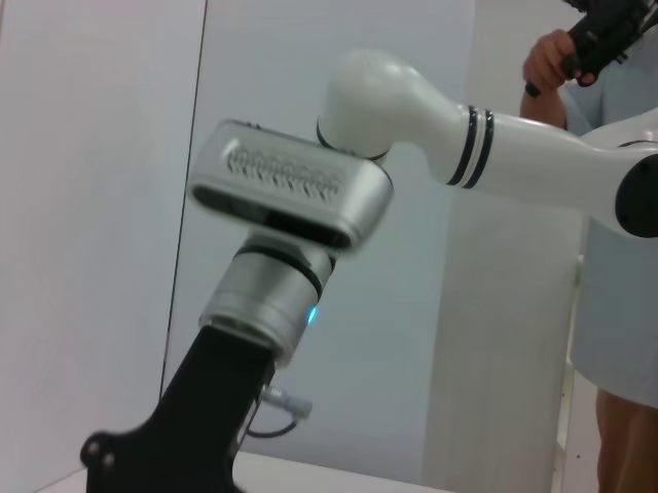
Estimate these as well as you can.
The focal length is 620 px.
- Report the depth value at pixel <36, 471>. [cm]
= 65
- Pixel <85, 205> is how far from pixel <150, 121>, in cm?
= 17
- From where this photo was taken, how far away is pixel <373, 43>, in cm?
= 91
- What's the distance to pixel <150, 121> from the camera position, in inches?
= 32
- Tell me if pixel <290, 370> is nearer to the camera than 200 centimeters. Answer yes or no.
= Yes.
